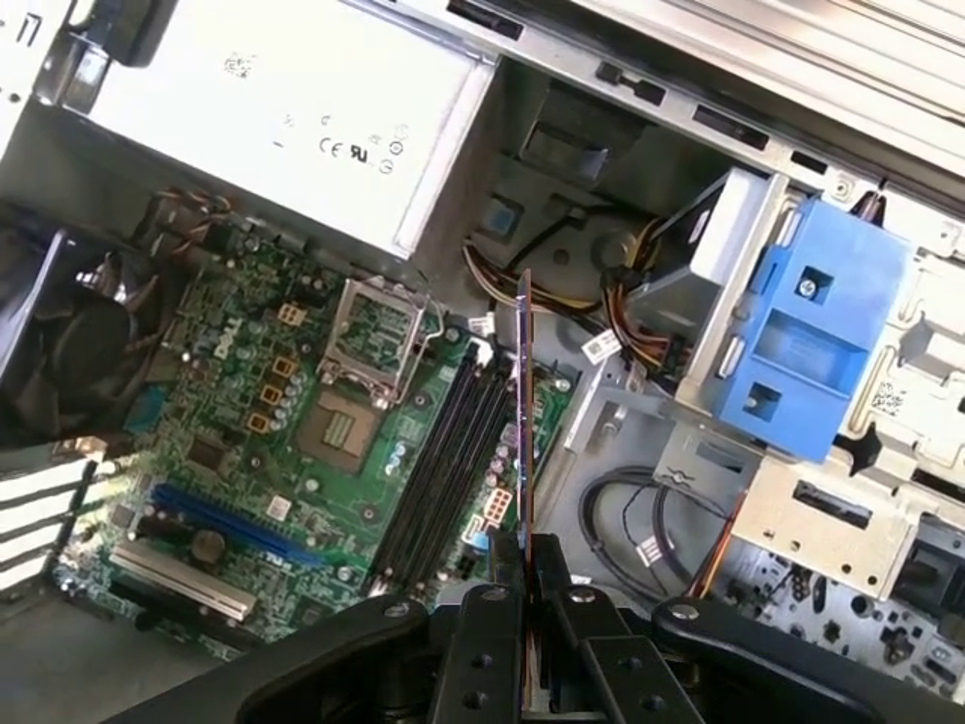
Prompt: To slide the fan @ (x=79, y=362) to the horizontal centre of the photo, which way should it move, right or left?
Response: Right.

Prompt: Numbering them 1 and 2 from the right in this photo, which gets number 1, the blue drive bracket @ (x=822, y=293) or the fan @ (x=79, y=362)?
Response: The blue drive bracket.

